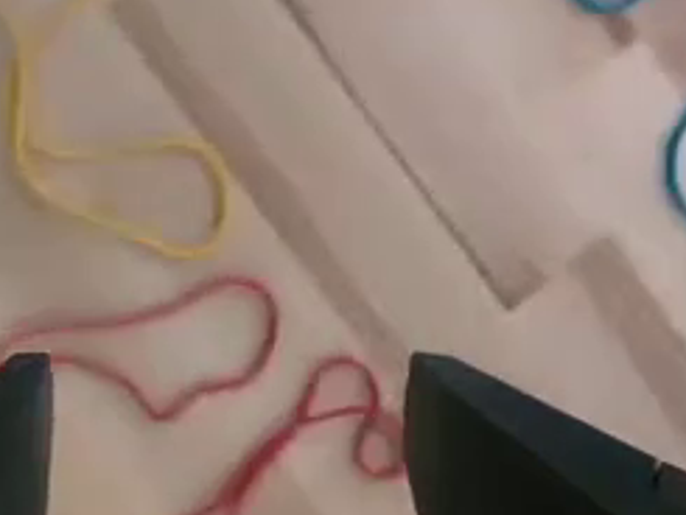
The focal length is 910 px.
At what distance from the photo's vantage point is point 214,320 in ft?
0.930

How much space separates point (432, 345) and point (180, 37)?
0.128 meters

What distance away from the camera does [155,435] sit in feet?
0.926

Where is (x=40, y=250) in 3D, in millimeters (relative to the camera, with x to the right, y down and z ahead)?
(-91, -2, 263)

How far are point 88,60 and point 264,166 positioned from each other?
2.47 inches

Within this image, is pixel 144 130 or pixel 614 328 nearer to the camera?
pixel 144 130

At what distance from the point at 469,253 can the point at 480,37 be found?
0.068 meters

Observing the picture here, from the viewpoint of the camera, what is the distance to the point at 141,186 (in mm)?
270

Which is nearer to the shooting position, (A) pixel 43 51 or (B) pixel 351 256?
(A) pixel 43 51

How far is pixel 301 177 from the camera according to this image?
0.286 m

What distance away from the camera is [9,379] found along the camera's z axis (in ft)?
0.300

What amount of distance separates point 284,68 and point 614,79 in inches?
4.30

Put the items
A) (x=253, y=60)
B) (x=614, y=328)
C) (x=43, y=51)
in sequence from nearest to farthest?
(x=43, y=51) < (x=253, y=60) < (x=614, y=328)

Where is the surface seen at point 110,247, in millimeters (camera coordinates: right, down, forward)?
(-71, -3, 270)

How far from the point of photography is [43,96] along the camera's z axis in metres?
0.258

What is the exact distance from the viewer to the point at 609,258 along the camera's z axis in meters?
0.323

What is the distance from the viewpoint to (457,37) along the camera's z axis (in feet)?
0.971
